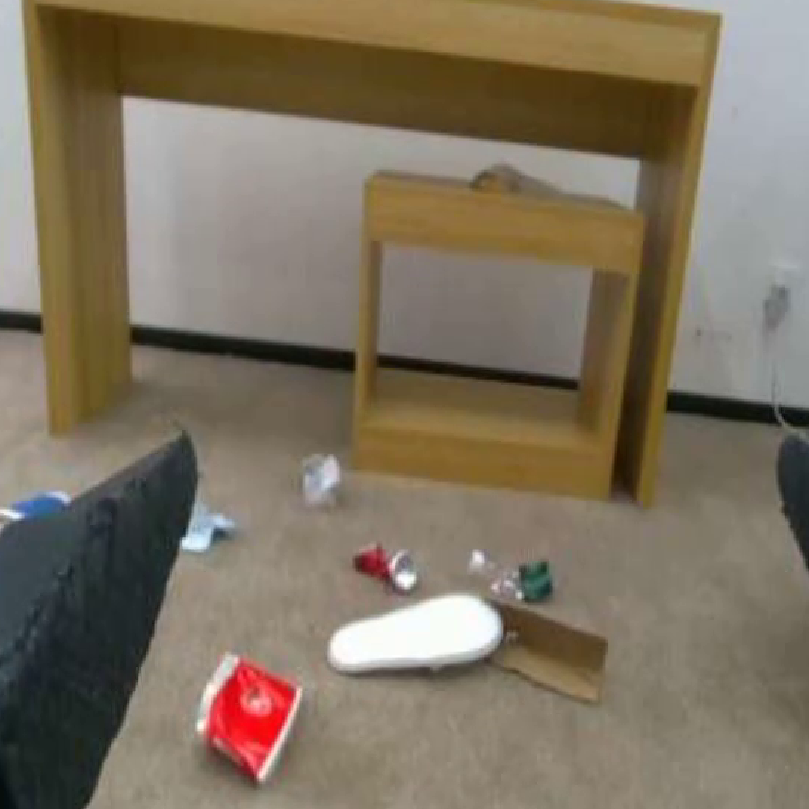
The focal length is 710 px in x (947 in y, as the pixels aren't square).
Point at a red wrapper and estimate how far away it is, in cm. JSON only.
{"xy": [250, 704], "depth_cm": 88.7}
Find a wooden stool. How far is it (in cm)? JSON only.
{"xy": [438, 426], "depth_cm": 159.2}
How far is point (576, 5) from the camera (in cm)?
133.9
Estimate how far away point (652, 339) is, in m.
1.519
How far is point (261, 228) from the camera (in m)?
2.095
